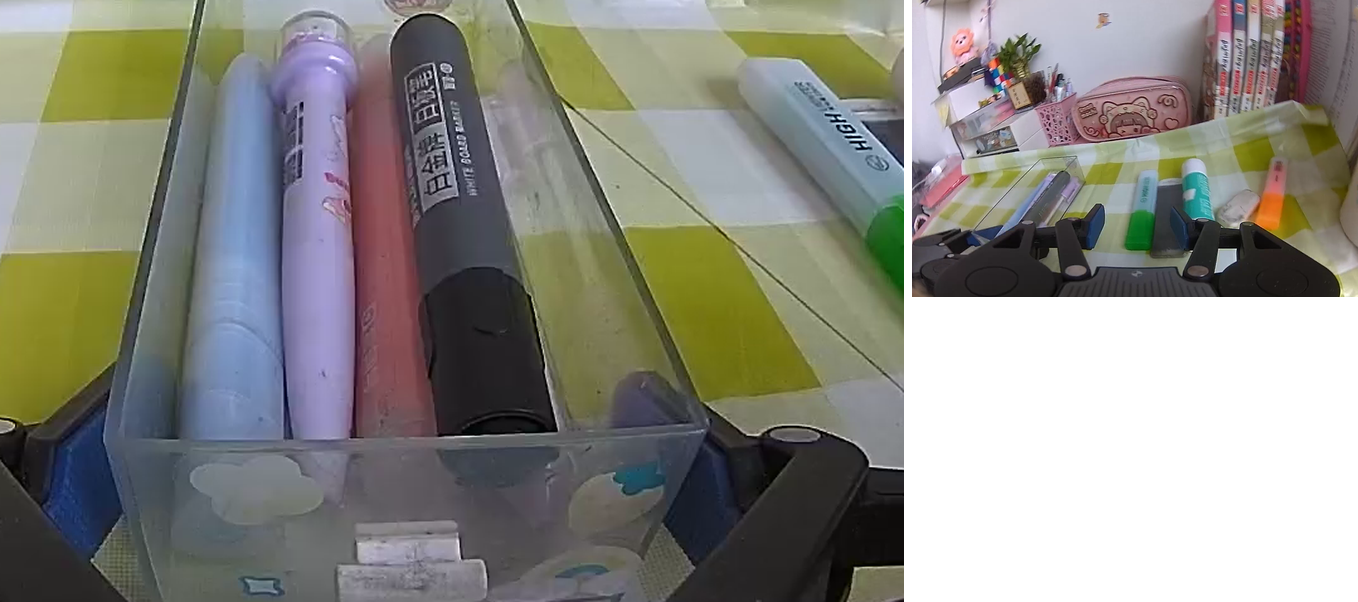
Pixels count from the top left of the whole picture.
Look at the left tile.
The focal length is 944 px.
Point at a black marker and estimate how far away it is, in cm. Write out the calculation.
Location: (462, 227)
Edge pixels: (412, 235), (510, 218)
Size in pixels = sqrt((510 - 412)^2 + (235 - 218)^2) = 99 px
Physical size: about 1.8 cm
Depth = focal length * physical size / size in pixels = 944 * 1.8 / 99 = 17.2 cm
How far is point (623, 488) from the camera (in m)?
0.11
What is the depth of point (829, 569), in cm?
7.5
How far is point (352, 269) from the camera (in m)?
0.18
